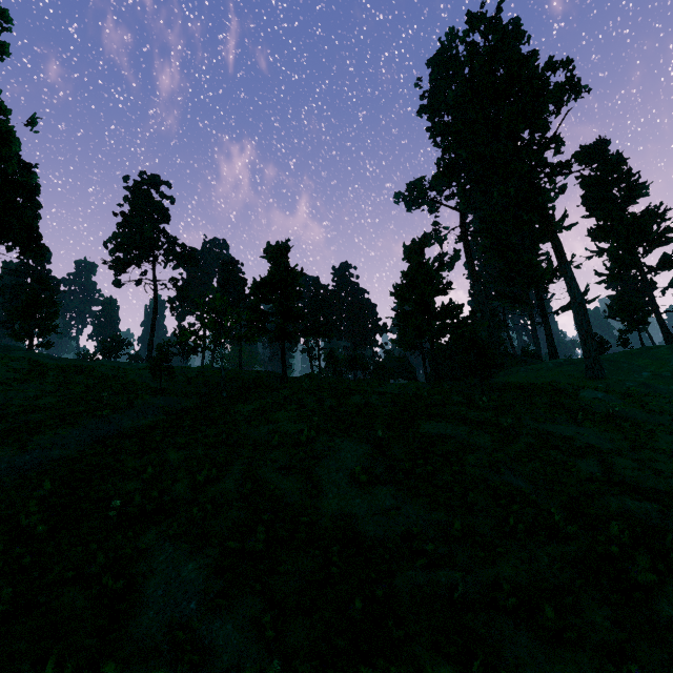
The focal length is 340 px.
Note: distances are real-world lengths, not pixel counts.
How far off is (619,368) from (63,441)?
49967 mm

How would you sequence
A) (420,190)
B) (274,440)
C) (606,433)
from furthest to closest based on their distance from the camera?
(420,190), (606,433), (274,440)

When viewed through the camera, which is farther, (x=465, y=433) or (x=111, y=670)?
(x=465, y=433)

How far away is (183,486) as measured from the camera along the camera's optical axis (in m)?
10.7

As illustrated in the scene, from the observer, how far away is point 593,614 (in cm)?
682

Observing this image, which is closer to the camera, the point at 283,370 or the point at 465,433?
the point at 465,433

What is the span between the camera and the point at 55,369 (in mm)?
27031

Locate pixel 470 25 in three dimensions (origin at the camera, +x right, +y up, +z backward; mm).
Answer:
(17444, 40429, -43781)

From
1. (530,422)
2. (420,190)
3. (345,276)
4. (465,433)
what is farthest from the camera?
(345,276)

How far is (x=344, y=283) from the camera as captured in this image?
72.9 meters

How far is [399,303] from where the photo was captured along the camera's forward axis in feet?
123

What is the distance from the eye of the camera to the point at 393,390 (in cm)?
2489

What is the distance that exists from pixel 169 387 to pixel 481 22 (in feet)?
178

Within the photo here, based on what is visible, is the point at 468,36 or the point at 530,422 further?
the point at 468,36

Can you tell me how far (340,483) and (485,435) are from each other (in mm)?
8448

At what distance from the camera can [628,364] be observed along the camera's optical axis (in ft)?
127

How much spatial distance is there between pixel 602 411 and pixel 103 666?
28.7m

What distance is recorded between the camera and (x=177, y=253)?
54500 mm

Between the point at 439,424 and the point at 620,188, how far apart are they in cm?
6836

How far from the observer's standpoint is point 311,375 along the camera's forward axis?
36.4 metres

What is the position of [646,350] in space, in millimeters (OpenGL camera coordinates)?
(41500, -1902, -45094)

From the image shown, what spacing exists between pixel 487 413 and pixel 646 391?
20.4 meters

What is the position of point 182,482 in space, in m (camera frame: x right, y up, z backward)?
(-5.00, -4.72, -10.91)
